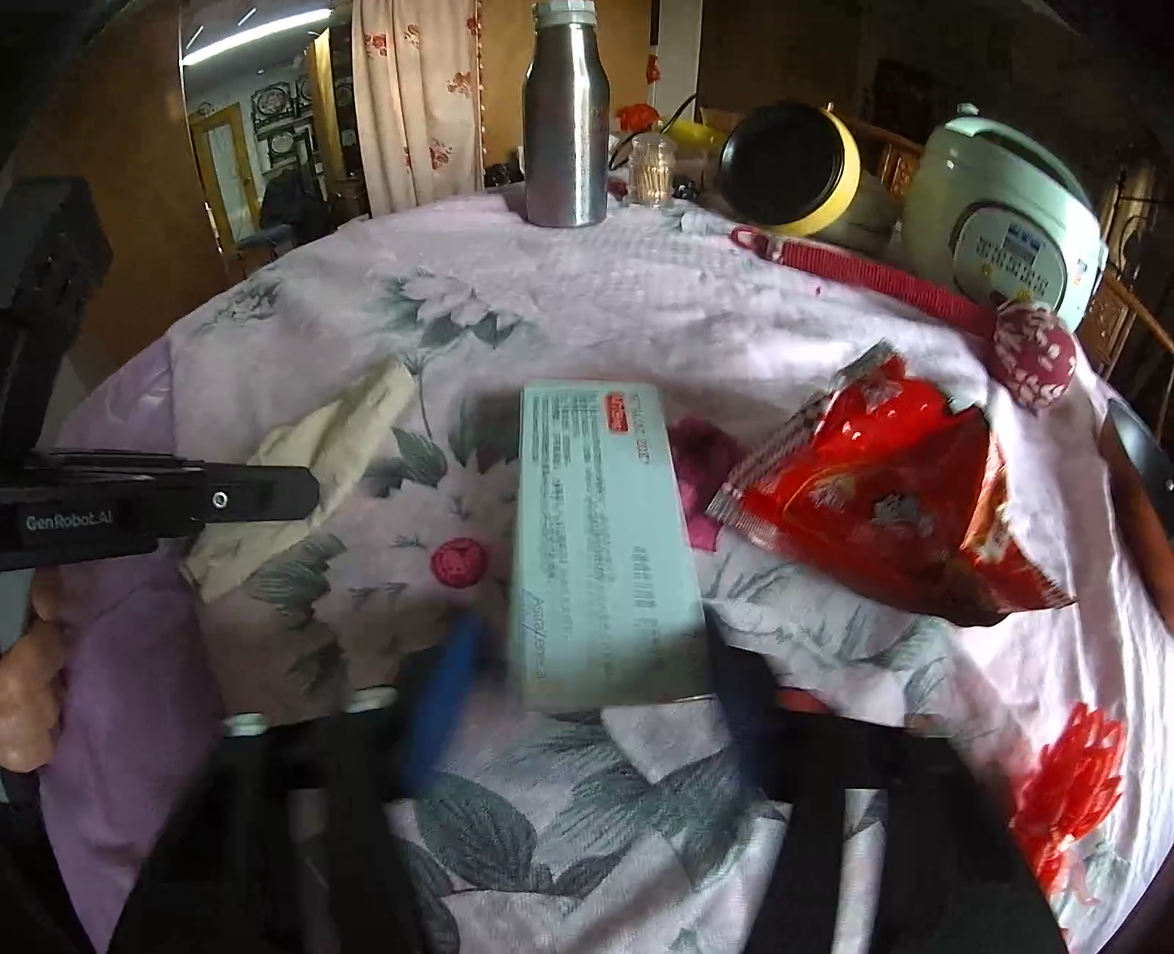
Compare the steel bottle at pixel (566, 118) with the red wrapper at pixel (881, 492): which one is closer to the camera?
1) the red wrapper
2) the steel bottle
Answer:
1) the red wrapper
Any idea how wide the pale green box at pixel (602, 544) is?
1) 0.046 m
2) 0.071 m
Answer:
1) 0.046 m
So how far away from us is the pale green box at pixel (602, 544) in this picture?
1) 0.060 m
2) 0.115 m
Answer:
2) 0.115 m
